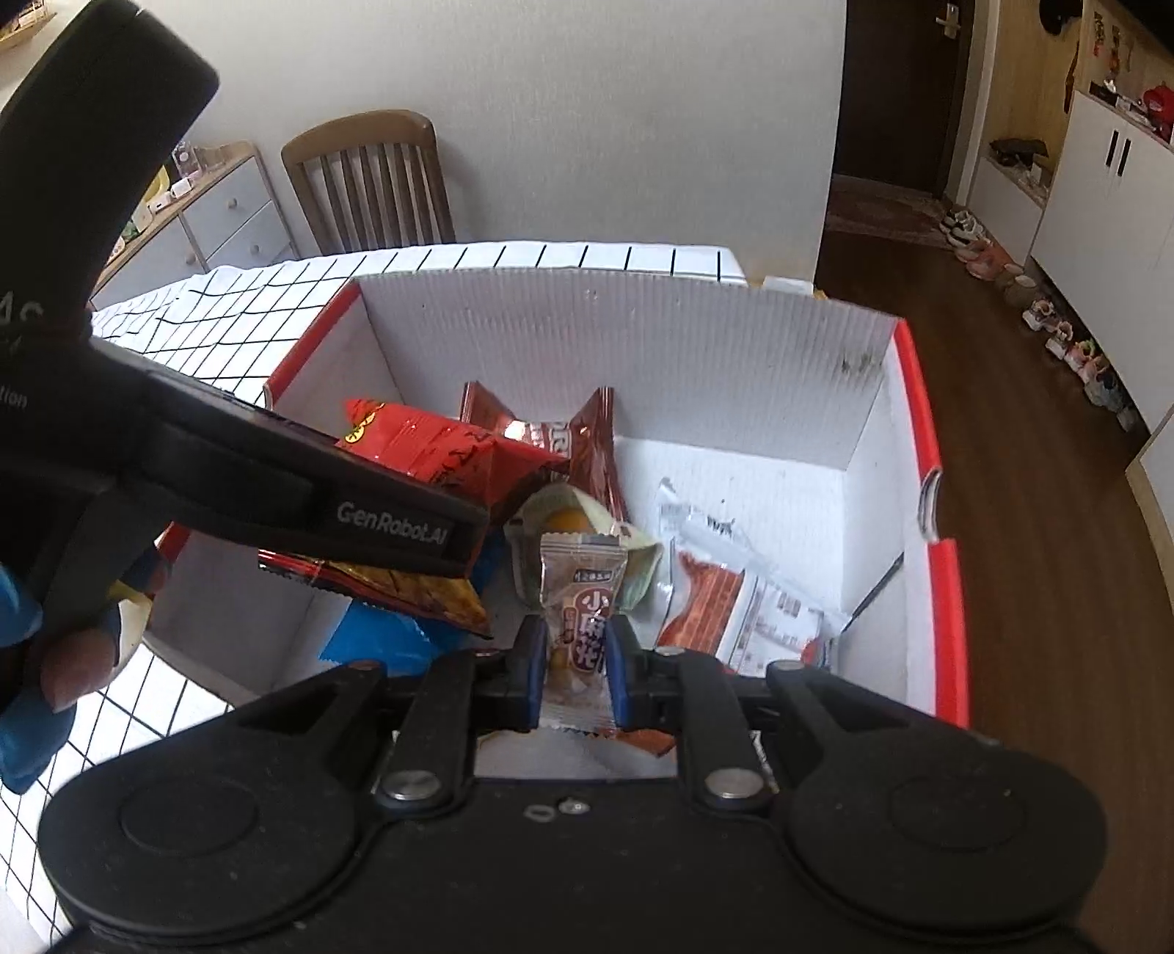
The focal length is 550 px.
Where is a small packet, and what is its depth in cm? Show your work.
Position in the image: (580, 564)
Edges: (583, 730), (584, 533)
Span in the image = √((584 − 583)² + (730 − 533)²) = 197 px
Actual span ≈ 5.4 cm
Depth = focal length × actual span ÷ span in the image = 550 × 5.4 ÷ 197 = 15.1 cm
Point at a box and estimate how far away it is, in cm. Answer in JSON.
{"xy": [780, 409], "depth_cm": 26.3}
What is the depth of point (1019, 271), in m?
1.510
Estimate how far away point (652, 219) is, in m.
1.071
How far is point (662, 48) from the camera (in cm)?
74.7
